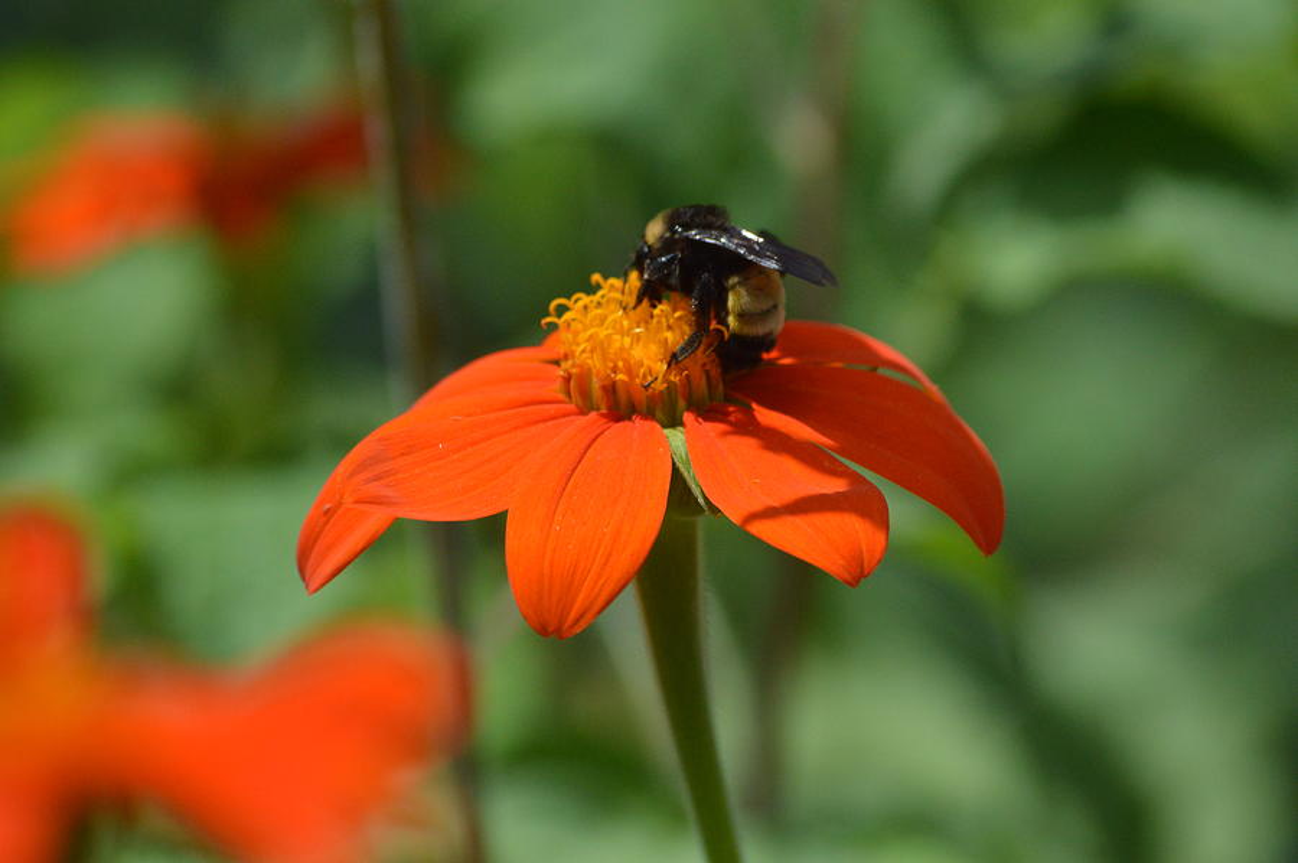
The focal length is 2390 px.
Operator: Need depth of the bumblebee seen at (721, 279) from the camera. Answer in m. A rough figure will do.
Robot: 0.23 m
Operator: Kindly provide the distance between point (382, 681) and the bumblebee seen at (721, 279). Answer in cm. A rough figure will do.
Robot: 6 cm
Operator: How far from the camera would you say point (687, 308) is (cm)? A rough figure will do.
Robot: 23 cm
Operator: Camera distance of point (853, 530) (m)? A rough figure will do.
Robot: 0.20 m
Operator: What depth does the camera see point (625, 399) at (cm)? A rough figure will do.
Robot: 22 cm
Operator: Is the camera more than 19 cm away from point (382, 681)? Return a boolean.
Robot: true
